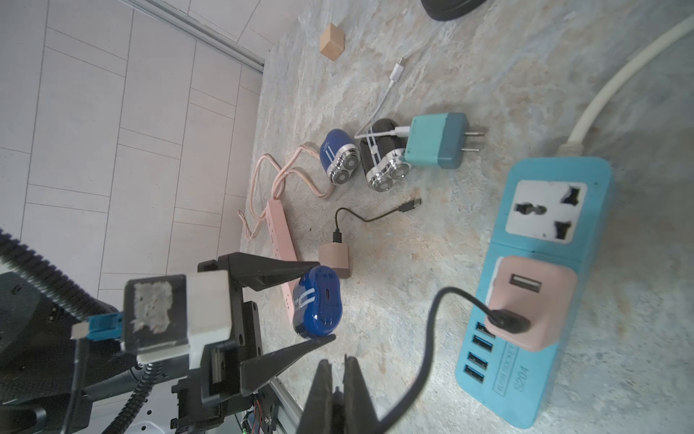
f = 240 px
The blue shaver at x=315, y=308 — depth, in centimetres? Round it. 21 centimetres
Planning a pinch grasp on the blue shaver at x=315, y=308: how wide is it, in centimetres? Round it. 5 centimetres
